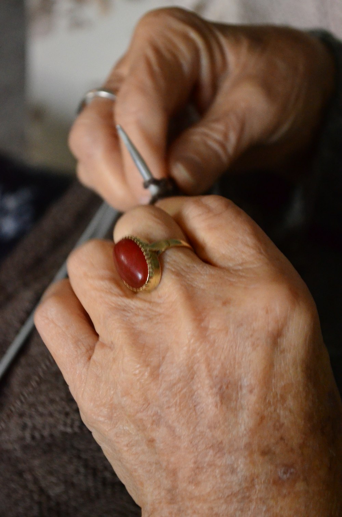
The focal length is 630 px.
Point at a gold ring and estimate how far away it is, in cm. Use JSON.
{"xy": [141, 261], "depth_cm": 19.3}
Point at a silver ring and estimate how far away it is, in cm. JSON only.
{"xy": [94, 95], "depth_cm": 29.3}
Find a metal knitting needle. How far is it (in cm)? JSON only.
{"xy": [146, 173], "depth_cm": 23.6}
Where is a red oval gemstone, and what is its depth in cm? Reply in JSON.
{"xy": [130, 263], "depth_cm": 19.4}
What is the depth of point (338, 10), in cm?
31.9
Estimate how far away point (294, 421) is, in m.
0.179
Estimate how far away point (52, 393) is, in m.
0.239
